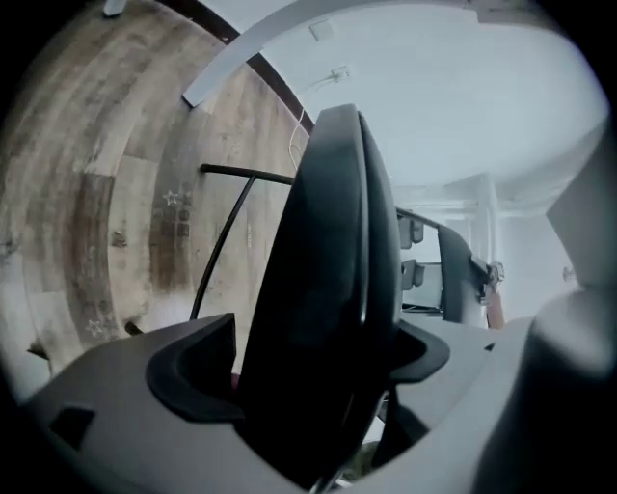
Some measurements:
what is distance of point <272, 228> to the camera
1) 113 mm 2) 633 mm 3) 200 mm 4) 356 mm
2
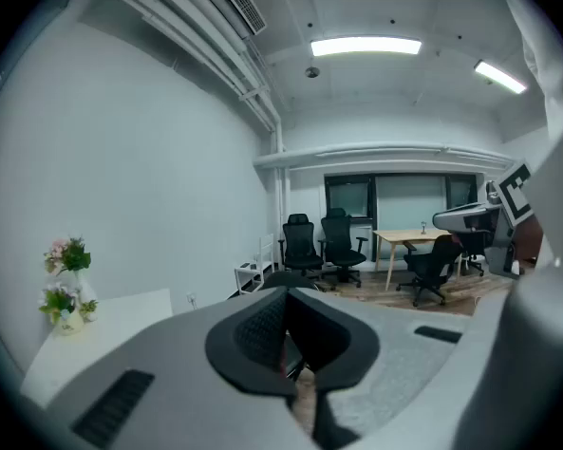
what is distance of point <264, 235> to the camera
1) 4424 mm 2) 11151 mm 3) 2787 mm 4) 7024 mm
3
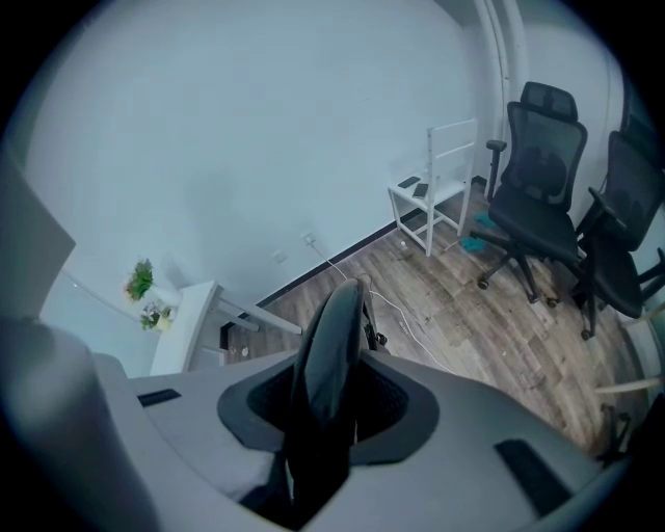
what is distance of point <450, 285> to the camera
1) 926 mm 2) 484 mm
1
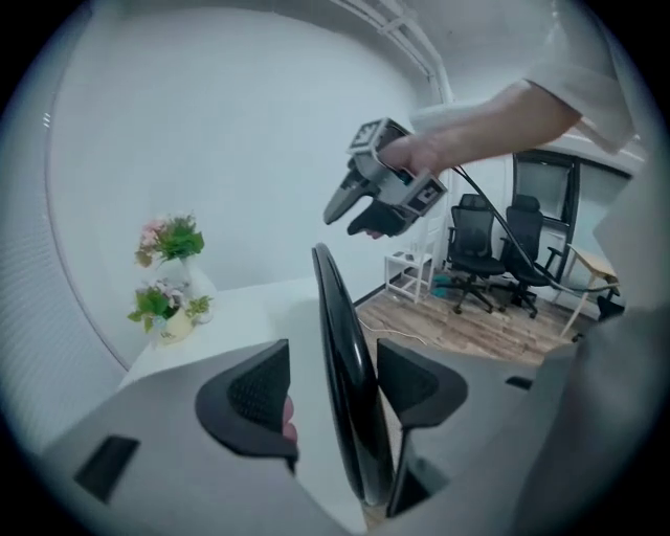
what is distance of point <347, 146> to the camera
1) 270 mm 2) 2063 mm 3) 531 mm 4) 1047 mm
4
